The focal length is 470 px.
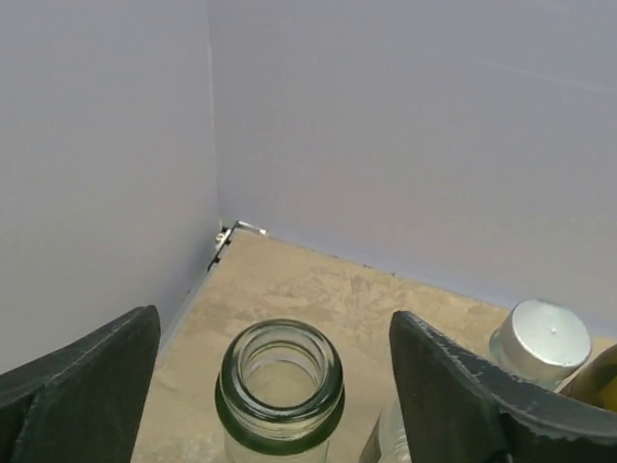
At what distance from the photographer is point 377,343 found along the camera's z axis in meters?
0.461

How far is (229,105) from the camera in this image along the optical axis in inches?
18.23

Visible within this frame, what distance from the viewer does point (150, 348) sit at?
0.138 m

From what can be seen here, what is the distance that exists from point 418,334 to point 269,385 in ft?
0.130

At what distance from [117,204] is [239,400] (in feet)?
0.938

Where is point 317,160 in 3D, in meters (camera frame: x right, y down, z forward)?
(0.009, -0.071, 0.475)

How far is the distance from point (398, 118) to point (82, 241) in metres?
0.275

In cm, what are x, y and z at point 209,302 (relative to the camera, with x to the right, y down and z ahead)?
(-10.1, 7.3, 47.7)

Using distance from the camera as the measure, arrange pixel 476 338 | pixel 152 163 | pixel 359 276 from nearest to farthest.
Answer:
pixel 152 163
pixel 476 338
pixel 359 276

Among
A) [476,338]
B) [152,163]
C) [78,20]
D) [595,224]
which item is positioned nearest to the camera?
[78,20]

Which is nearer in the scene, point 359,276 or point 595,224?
point 595,224

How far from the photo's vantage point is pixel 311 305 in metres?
0.485

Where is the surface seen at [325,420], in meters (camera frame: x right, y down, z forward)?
(0.004, 0.043, 0.105)

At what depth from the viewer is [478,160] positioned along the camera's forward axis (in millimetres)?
420

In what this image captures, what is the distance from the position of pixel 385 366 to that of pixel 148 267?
23.8 centimetres

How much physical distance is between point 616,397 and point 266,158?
0.361m

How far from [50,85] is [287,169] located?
26.4 centimetres

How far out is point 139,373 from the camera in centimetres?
12.7

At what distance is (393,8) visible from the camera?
0.359 m

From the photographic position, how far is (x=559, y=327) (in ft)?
0.639

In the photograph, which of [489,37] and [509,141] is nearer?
[489,37]

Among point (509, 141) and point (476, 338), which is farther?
point (476, 338)

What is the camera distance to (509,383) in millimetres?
89
